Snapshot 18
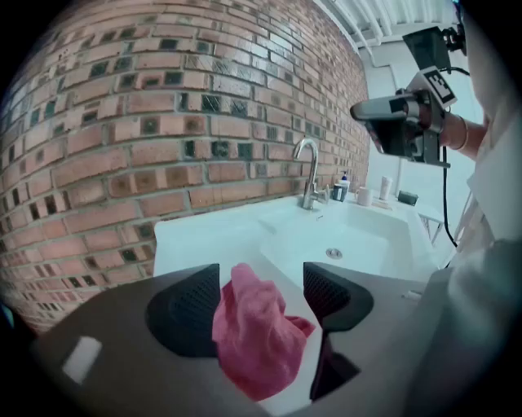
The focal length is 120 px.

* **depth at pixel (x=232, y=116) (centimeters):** 28
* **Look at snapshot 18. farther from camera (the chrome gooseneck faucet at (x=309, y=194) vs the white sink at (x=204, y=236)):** chrome gooseneck faucet
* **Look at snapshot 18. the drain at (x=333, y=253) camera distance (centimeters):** 41
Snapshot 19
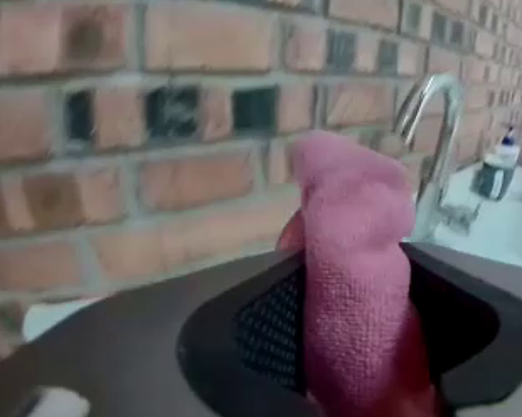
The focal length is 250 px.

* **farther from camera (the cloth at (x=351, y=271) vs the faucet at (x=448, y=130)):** faucet
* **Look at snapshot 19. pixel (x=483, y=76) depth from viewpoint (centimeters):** 35
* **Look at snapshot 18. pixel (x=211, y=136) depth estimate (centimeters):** 27
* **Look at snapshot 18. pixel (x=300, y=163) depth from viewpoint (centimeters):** 48
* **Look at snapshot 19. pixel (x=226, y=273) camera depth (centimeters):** 9
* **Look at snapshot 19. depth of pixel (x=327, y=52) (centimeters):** 23
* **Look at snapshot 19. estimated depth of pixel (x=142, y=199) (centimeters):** 24
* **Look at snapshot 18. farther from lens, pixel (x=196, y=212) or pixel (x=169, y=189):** pixel (x=196, y=212)
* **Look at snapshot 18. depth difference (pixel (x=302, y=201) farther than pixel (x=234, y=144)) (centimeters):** 17
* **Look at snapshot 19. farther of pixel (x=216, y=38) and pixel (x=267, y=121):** pixel (x=267, y=121)
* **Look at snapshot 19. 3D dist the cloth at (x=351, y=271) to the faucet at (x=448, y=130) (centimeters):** 30
